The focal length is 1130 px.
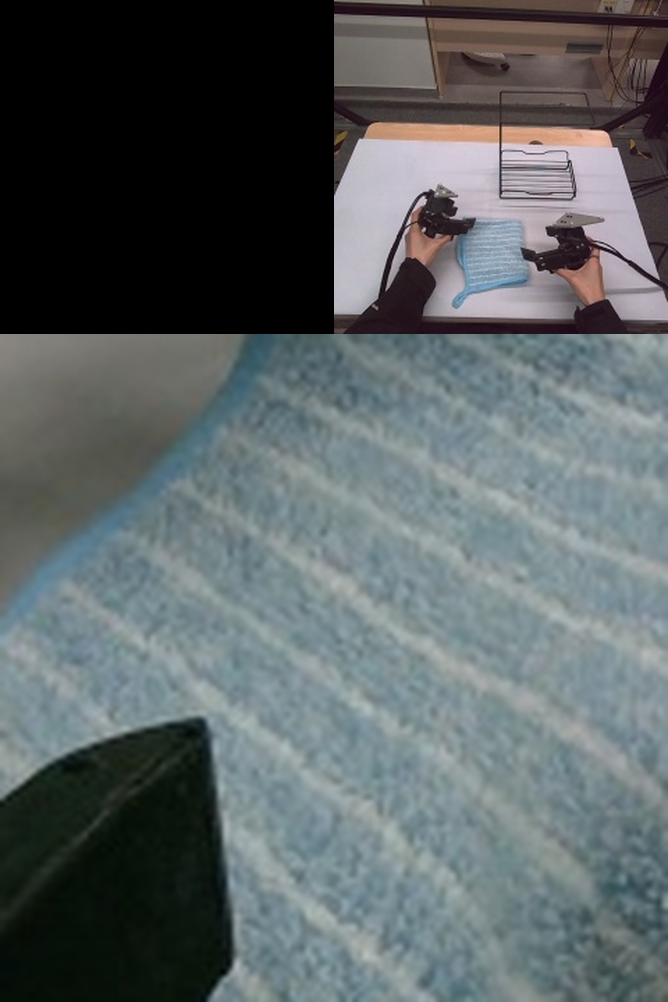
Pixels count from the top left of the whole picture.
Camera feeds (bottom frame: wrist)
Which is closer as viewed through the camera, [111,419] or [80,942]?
[80,942]

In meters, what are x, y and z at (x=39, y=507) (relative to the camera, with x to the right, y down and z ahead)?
(-0.064, -0.037, 0.284)

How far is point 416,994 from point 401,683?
0.053 metres

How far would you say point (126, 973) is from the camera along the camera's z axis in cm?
8.0

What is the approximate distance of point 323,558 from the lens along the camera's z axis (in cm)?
21.2

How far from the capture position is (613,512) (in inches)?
7.39

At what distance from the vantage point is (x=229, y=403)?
0.246 meters

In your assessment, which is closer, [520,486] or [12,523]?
[520,486]

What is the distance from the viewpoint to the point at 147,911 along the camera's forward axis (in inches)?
3.24

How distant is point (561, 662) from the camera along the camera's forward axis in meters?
0.173

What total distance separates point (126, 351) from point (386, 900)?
0.194m

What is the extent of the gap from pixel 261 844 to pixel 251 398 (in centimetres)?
10.2

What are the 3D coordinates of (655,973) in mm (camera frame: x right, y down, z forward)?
(42, 40, 143)

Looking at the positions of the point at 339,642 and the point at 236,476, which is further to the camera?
the point at 236,476

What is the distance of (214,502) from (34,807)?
0.157m

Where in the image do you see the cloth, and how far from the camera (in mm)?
(530, 657), 177 mm

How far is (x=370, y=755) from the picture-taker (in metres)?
0.182

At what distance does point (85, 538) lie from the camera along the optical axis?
0.811 feet
